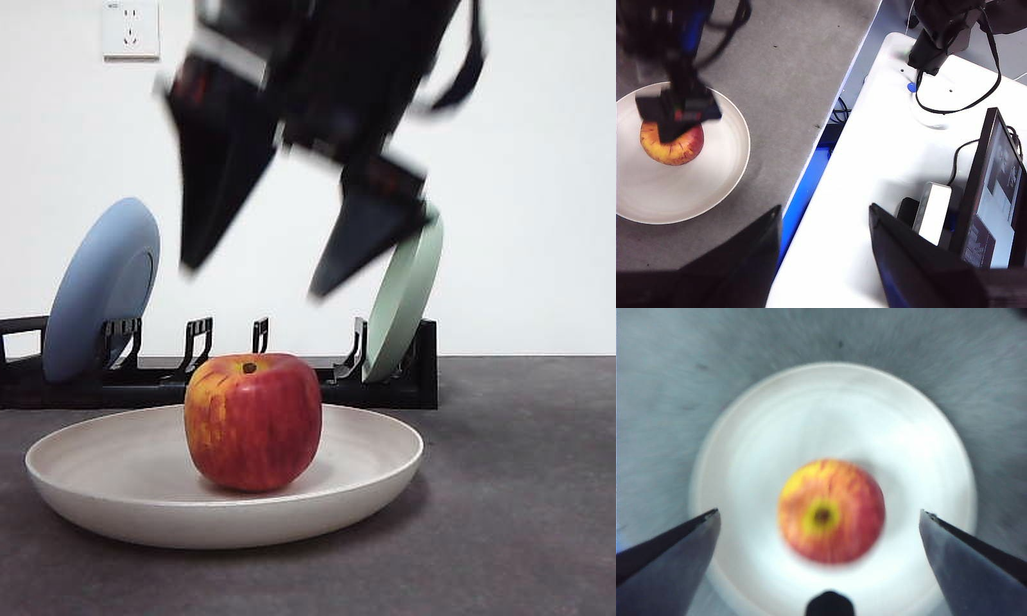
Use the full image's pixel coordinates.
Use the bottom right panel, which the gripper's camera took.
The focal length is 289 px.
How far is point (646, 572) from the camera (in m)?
0.063
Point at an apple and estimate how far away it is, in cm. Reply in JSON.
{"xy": [831, 510], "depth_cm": 16.6}
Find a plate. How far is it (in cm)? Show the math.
Position in the image: (892, 423)
Opposite edges: (833, 363), (833, 590)
Size in the image = 590 - 363 = 227 px
Actual size ~ 17.9 cm
Distance = focal length * actual size / size in the image = 289 * 17.9 / 227 = 22.8 cm
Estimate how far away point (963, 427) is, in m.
0.225
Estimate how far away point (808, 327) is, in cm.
24.5
